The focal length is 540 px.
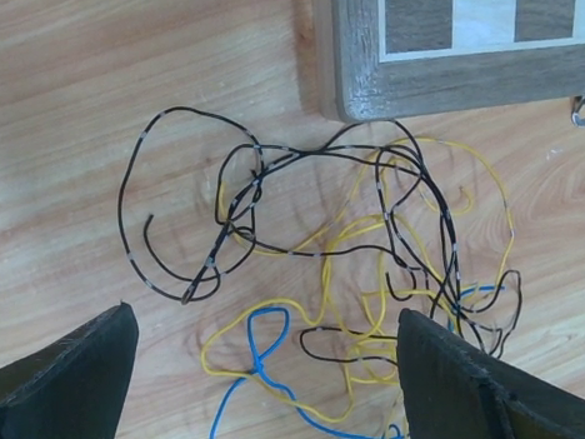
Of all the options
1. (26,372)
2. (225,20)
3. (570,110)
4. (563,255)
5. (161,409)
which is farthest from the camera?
(563,255)

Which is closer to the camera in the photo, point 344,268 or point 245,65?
point 245,65

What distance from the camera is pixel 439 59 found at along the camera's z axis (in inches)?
9.35

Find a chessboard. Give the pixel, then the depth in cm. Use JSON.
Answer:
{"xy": [541, 28], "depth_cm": 24.8}

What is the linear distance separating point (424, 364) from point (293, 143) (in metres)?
0.15

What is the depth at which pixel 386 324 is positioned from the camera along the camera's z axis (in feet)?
0.96

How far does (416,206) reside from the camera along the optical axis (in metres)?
0.28

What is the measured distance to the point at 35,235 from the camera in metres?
0.23

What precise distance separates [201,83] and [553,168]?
193 millimetres

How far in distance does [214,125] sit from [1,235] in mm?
103

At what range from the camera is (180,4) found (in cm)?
22.5

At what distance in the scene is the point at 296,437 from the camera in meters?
0.29

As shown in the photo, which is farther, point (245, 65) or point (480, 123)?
point (480, 123)

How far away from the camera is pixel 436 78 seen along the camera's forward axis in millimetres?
239

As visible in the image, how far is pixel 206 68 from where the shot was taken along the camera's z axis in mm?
234

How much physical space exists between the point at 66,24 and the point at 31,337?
13.6 centimetres

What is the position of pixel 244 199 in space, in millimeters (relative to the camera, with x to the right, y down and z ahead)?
(-23, -9, 252)

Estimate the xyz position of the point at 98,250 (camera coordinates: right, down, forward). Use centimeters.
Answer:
(-8.7, 1.4, 23.8)
